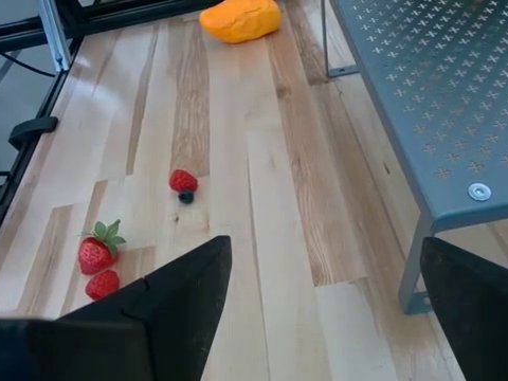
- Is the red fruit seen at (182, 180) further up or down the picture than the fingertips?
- Up.
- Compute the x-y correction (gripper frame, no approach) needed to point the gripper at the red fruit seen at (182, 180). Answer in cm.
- Left 12.5 centimetres, down 5.6 centimetres.
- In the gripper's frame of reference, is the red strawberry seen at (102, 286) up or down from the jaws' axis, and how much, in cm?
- Down 11.8 centimetres.
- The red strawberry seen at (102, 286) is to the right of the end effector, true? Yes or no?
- No.
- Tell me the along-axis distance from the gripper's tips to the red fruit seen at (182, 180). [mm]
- 233 millimetres.
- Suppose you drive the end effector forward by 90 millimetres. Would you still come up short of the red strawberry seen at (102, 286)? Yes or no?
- Yes.
